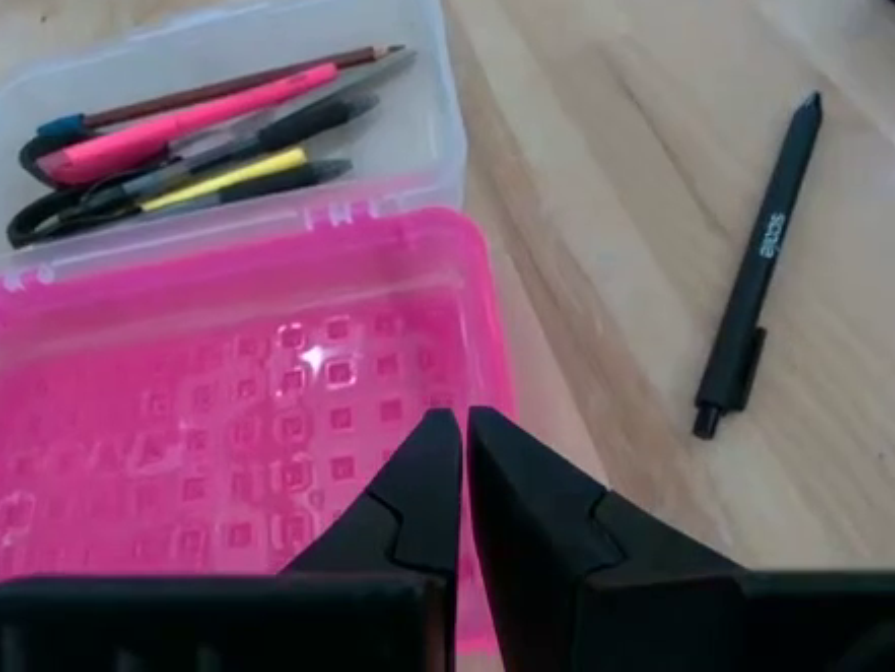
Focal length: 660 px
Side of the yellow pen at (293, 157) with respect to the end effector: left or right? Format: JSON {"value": "left"}
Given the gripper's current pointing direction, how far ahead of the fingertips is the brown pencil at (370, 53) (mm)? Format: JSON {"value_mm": 236}
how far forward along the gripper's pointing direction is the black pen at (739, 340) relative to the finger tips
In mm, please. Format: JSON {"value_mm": 95}
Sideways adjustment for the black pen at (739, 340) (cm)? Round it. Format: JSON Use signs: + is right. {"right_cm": 10}
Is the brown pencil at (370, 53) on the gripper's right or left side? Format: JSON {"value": "left"}
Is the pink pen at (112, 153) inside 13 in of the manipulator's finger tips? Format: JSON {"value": true}
